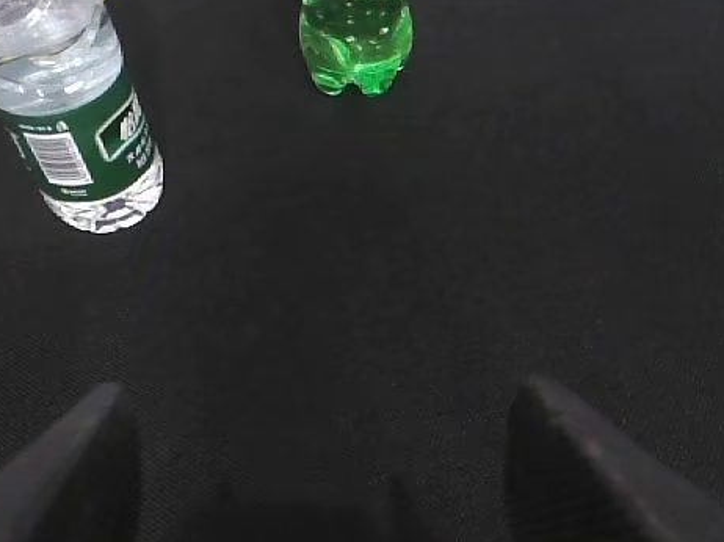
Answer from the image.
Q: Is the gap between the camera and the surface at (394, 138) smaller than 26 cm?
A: no
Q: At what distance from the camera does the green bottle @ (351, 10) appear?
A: ~36.9 cm
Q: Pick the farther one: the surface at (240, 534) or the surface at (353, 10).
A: the surface at (353, 10)
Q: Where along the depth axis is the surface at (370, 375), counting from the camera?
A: ~30.7 cm
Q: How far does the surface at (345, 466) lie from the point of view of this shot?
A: ~28.4 cm
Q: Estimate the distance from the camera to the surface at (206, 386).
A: ~30.6 cm
